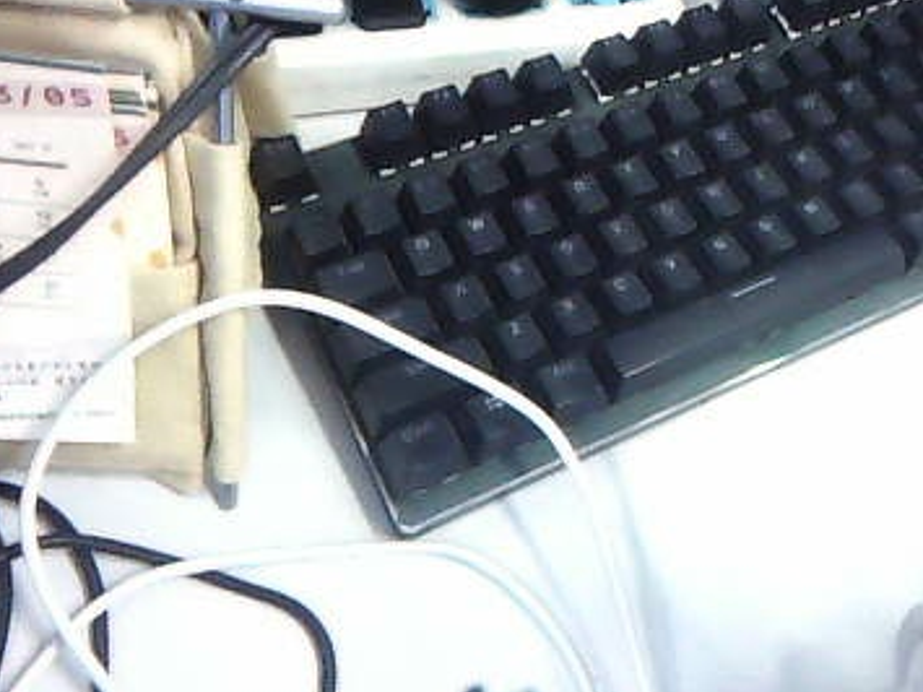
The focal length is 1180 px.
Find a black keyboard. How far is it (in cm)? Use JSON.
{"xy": [630, 227], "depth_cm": 38.9}
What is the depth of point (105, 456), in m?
0.34
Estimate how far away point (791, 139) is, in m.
0.42
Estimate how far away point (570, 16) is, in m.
0.45
